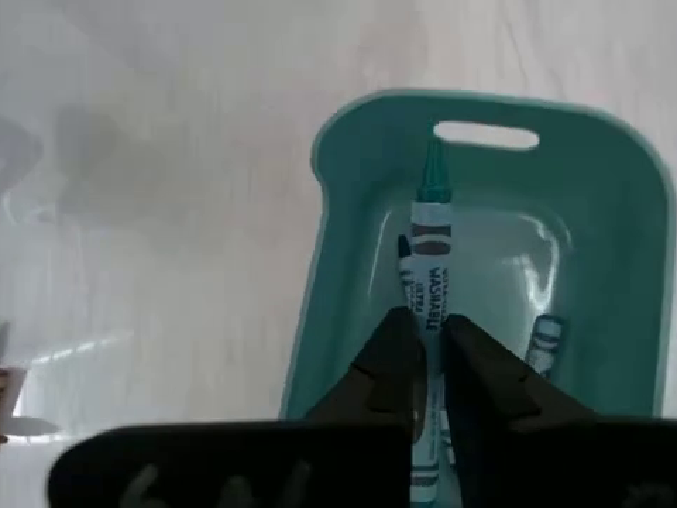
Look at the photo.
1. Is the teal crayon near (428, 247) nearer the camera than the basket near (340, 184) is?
yes
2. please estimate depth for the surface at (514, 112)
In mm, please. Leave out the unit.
133
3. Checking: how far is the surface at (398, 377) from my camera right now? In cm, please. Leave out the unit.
7.0
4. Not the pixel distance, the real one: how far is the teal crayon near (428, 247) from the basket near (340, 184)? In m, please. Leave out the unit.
0.069
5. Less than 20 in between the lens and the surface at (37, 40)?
yes
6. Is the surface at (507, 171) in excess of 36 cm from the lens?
no
